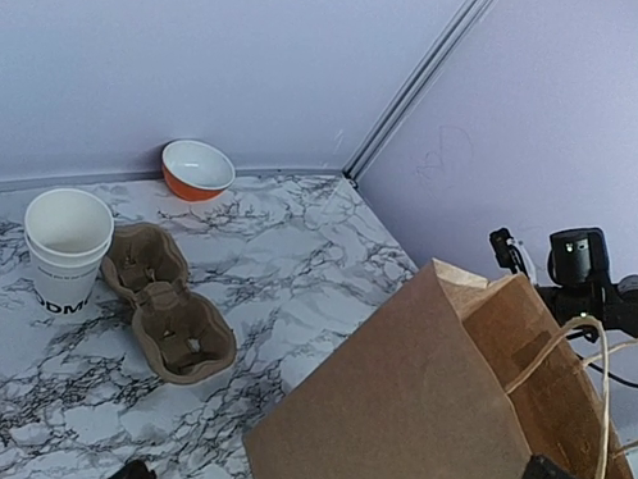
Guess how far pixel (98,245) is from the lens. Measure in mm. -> 388 mm
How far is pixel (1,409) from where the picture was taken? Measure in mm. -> 316 mm
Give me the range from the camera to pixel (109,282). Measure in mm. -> 431 mm
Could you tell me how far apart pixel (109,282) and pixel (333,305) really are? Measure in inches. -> 13.4 in
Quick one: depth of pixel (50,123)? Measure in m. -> 0.498 m
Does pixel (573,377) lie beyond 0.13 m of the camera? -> yep
